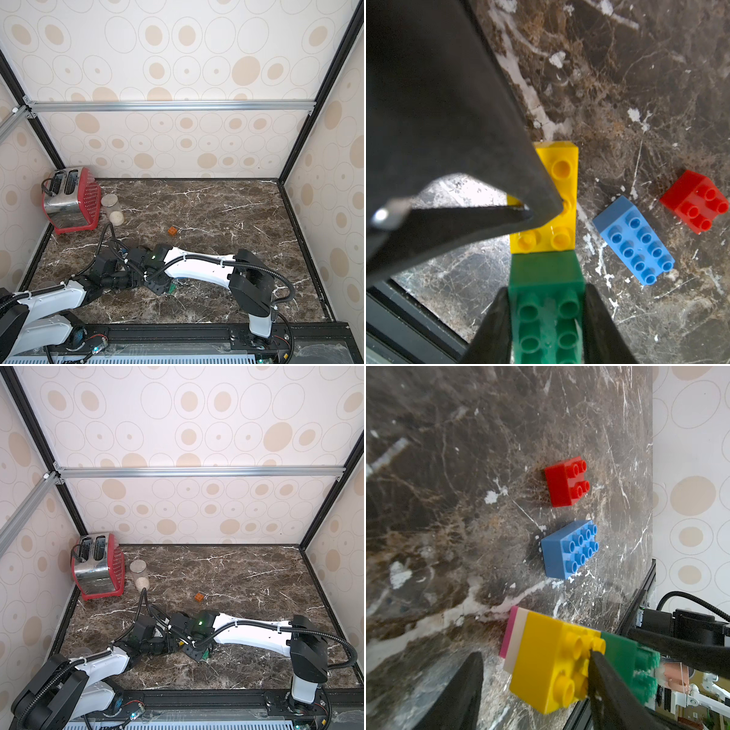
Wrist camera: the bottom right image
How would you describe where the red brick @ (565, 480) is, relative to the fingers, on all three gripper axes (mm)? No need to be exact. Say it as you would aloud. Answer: right: twenty-five millimetres; up: sixty millimetres; forward: one hundred three millimetres
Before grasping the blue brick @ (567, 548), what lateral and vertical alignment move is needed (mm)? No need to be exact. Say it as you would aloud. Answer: right: twenty-six millimetres; up: seventeen millimetres
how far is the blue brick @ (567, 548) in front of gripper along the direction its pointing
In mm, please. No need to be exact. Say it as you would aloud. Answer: seventy-eight millimetres
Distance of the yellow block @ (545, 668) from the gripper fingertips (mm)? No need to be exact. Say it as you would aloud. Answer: fifteen millimetres
